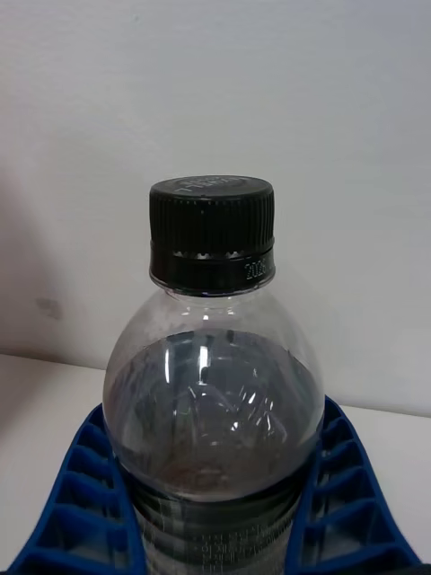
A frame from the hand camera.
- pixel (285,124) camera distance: 16.2 centimetres
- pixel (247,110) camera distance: 16.0 centimetres
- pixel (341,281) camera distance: 20.8 centimetres
